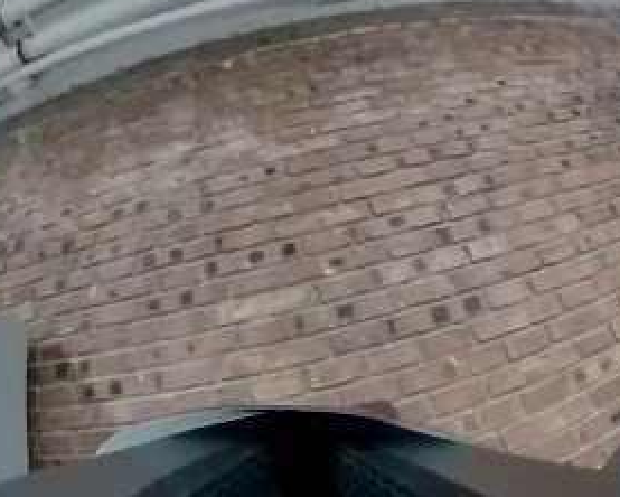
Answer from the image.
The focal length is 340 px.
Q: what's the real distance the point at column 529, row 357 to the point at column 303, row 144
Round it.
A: Around 78 cm.
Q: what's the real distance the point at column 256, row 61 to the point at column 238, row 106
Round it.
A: Around 25 cm.
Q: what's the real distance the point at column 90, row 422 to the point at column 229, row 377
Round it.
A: Around 35 cm.
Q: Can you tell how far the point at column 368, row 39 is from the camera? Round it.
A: Looks like 114 cm.
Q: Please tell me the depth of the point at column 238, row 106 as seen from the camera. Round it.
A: Looks like 101 cm.
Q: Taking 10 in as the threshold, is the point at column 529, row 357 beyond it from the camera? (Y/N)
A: Y.
